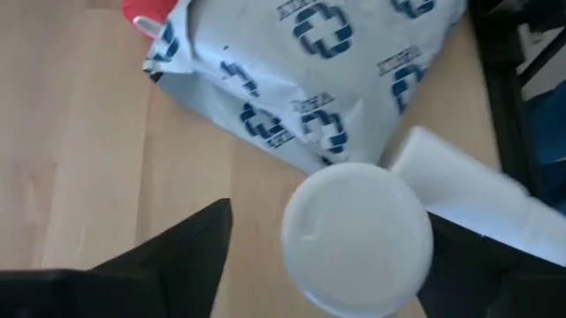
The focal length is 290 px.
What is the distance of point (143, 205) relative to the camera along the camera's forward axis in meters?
0.144

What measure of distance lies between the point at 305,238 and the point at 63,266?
0.134 meters

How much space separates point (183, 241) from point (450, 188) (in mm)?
98

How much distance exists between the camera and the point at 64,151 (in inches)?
5.88

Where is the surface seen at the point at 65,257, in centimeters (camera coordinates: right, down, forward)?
(-10.7, 4.7, 13.8)

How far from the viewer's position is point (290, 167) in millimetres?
149

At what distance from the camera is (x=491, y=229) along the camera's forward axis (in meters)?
0.107

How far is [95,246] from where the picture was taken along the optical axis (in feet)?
0.456

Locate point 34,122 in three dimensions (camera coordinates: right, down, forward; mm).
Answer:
(-135, -21, 152)

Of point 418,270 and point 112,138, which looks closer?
point 418,270

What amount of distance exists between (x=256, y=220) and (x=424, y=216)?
8.7 cm

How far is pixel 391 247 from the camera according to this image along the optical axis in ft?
0.233

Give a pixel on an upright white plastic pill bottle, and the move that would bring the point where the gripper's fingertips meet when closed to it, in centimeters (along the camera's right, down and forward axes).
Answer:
(355, 238), offset (0.8, 0.0, -3.8)

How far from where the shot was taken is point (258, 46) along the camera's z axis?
11.4cm

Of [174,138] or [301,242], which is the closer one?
[301,242]

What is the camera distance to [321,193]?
7.5 centimetres

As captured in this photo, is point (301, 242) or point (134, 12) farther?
point (134, 12)

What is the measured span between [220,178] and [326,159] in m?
0.055
